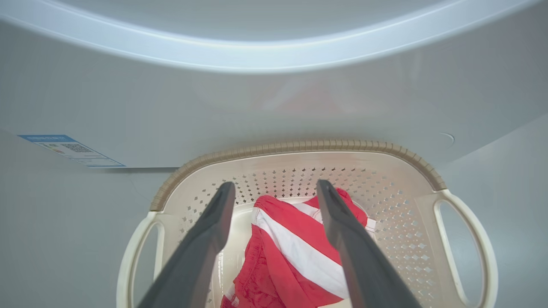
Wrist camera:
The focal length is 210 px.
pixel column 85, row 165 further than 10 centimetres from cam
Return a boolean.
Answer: true
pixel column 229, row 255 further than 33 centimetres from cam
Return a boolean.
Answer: false
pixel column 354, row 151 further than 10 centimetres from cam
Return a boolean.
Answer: true
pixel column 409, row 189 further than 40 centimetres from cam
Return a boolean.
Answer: false
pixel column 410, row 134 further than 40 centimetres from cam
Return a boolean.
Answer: false
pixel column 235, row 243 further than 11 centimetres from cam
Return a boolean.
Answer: true
